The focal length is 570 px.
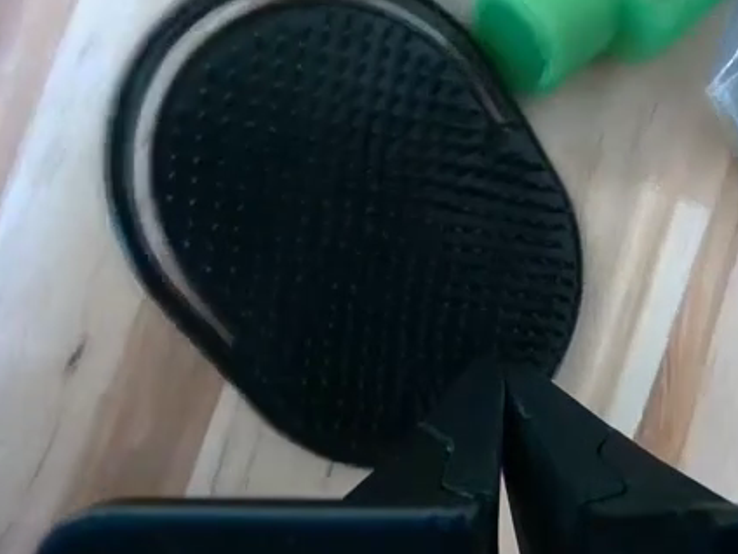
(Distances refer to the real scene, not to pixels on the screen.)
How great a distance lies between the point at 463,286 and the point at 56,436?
8.0 cm

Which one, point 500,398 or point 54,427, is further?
point 54,427

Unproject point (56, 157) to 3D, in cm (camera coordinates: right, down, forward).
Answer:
(-5.4, -2.1, 10.7)

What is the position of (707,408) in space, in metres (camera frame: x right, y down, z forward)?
(0.084, 0.033, 0.130)

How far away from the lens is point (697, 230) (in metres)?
0.13

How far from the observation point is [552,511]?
0.07 meters

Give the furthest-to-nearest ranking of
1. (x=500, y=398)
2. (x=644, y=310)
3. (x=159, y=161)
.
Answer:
(x=644, y=310), (x=159, y=161), (x=500, y=398)

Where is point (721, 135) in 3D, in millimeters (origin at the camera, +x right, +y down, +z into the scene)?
(85, -35, 127)

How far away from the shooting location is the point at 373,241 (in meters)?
0.11

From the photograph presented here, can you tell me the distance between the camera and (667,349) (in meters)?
0.13

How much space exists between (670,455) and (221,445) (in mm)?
104

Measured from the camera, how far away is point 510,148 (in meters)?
0.11

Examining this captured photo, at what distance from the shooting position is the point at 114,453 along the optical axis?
0.363 feet

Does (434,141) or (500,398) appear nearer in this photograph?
(500,398)

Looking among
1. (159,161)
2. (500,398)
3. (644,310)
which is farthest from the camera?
(644,310)

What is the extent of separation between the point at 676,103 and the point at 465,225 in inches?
2.48

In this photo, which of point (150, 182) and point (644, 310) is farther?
point (644, 310)

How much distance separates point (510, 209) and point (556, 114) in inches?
1.09

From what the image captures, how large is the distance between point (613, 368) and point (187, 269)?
94mm

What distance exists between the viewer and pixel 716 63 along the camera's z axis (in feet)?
0.39

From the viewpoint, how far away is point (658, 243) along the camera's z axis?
126 millimetres

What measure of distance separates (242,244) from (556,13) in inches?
2.73

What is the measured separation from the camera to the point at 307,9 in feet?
0.35
